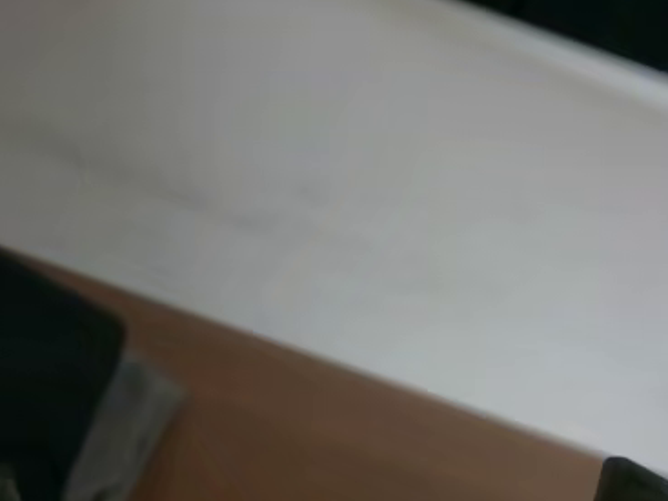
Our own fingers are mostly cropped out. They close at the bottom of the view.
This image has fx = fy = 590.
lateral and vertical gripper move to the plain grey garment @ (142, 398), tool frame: left by 0.117 meters, down by 0.178 meters
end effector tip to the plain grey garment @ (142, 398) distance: 0.335 meters
